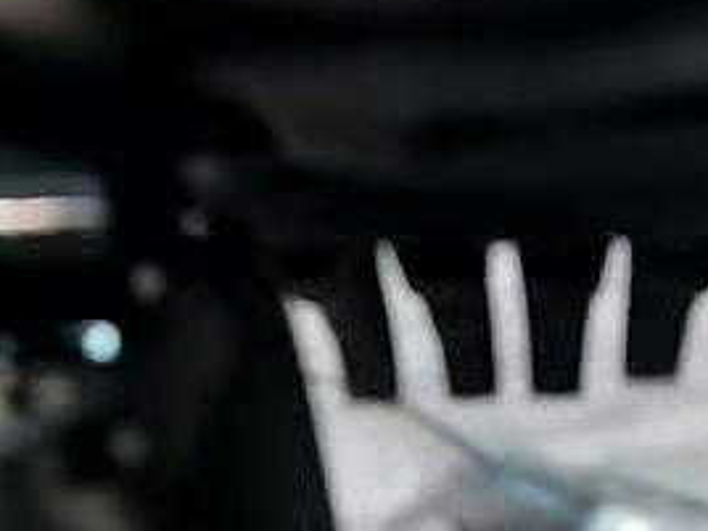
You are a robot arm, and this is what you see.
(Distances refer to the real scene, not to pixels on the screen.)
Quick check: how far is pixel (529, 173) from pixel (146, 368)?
1.3 inches
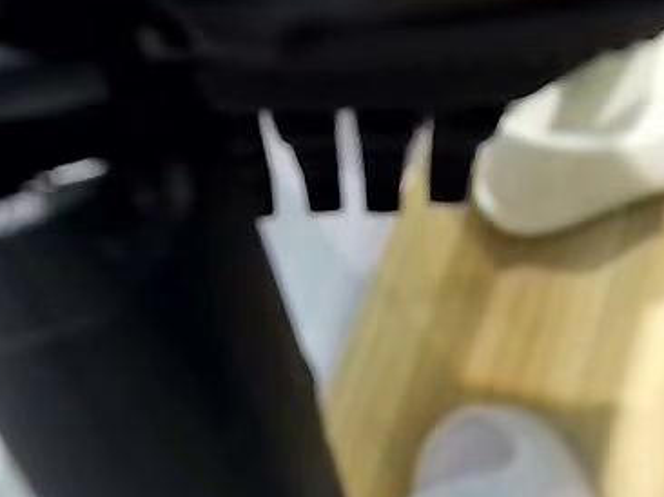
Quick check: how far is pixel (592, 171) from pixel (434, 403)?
6.4 inches
